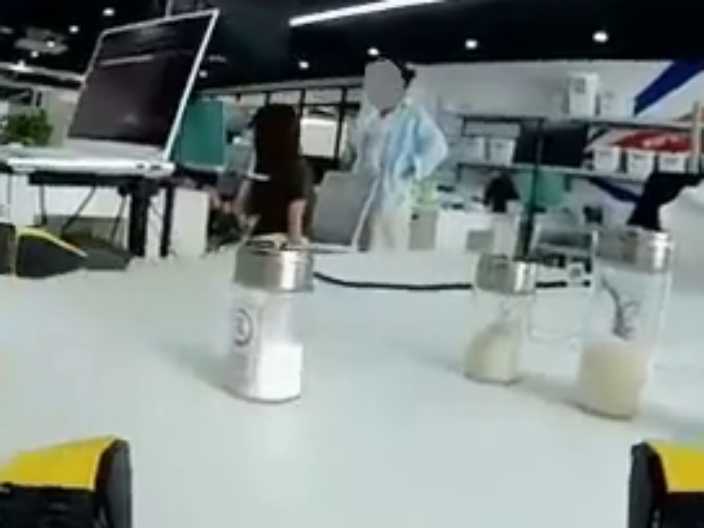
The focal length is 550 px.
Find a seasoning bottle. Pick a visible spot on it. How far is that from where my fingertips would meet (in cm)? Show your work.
Where the fingertips would meet: pixel (425, 428), depth ~ 12.8 cm
Seasoning bottle: pixel (273, 270), depth ~ 28.5 cm
Forward = object depth - fingertip depth = 28.5 - 12.8 = 15.7 cm
Right of the fingertips ~ -6.8 cm
Down from the fingertips ~ -2.1 cm
Straight-line distance = sqrt(forward**2 + right**2 + down**2) = sqrt(15.7**2 + (-6.8)**2 + (-2.1)**2) = 17.2 cm
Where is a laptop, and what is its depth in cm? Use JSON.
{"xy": [141, 76], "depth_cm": 80.3}
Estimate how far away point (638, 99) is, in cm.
497.3
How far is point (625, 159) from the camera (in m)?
4.835
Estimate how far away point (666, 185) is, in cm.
116.6
